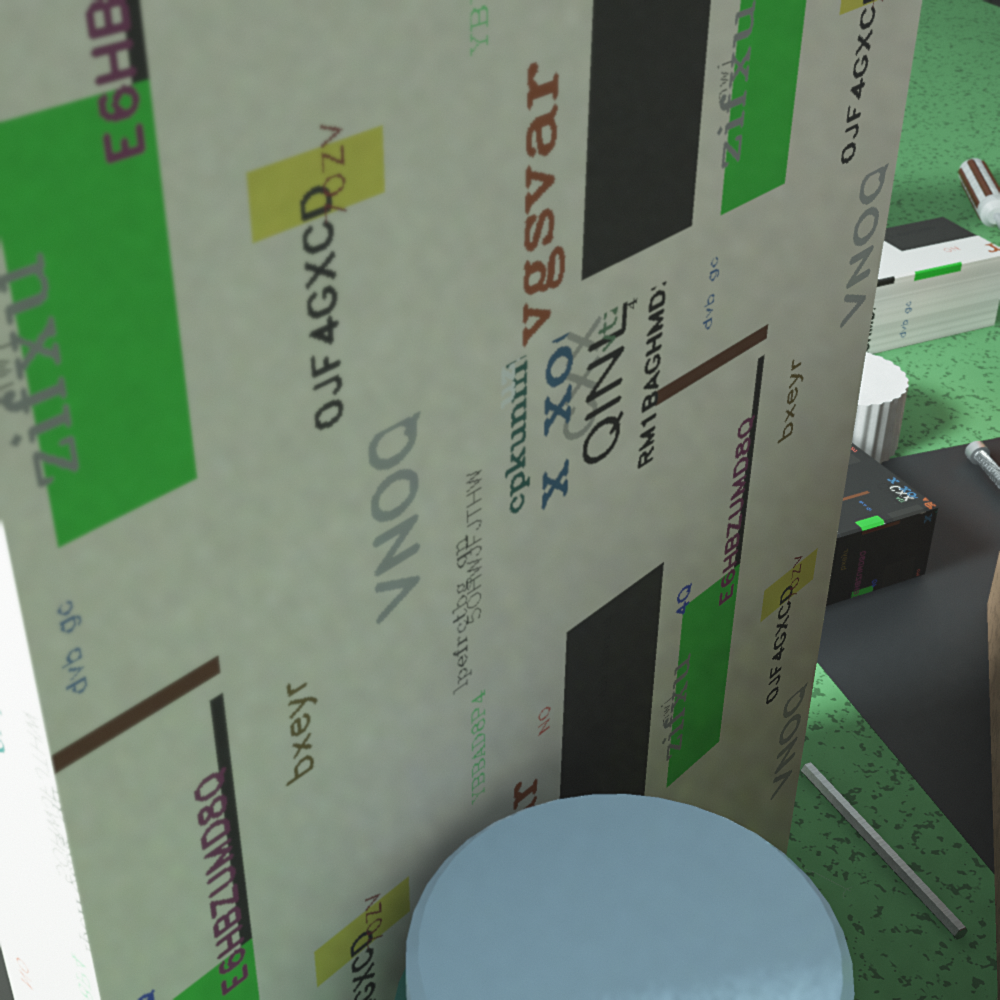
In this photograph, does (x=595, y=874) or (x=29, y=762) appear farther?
(x=595, y=874)

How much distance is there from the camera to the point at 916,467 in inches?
22.17

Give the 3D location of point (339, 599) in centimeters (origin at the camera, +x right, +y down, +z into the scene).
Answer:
(-2.3, 1.4, 21.2)

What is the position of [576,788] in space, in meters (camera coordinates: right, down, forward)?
(0.015, 0.055, 0.290)

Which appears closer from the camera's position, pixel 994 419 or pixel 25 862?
pixel 25 862

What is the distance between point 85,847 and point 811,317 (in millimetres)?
170

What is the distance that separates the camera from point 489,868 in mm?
248

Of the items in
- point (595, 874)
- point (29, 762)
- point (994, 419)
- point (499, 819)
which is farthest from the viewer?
point (994, 419)

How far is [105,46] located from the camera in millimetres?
150

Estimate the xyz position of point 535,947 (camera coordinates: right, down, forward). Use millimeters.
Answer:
(6, 70, 234)

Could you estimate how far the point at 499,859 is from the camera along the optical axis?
250mm

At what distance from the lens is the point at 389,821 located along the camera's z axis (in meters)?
0.243

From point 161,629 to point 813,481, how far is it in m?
0.174

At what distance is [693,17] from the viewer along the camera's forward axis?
0.735 ft

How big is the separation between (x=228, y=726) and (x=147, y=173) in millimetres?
79

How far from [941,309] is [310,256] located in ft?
1.670

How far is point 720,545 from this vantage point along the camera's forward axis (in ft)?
0.978

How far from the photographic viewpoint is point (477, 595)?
0.238 metres

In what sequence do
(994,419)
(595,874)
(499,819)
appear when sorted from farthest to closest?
(994,419)
(499,819)
(595,874)

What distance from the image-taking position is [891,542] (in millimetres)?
488

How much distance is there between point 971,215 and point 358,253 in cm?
64.5

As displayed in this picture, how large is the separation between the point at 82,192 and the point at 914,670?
0.363m
